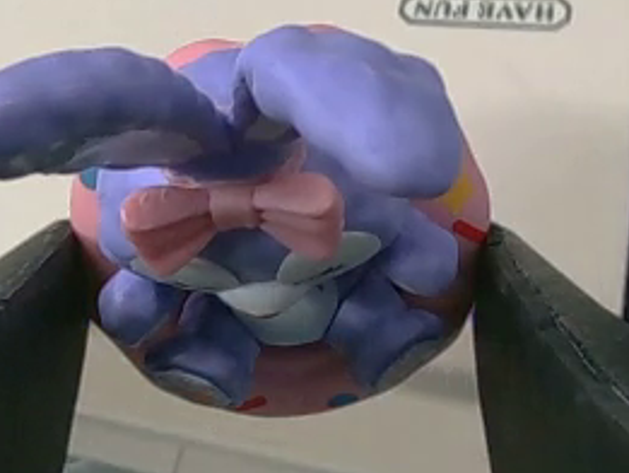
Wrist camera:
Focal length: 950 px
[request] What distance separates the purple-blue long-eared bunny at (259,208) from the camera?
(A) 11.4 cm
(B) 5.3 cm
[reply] (A)
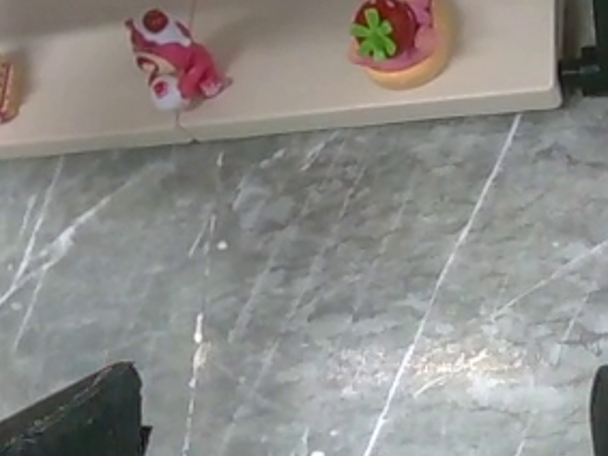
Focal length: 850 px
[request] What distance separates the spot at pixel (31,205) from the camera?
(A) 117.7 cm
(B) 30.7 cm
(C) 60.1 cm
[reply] (C)
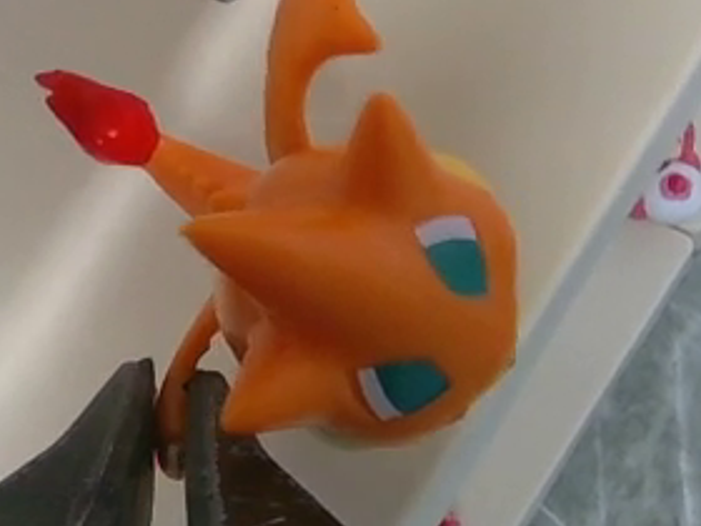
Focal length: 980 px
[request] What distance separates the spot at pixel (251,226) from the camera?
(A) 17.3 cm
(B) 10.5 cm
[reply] (B)
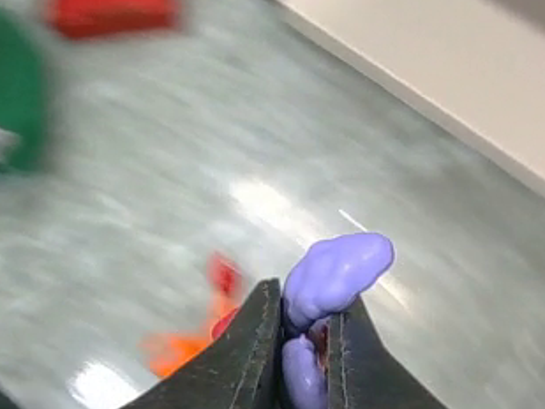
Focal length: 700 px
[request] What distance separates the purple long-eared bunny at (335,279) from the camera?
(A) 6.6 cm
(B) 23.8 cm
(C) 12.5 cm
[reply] (C)
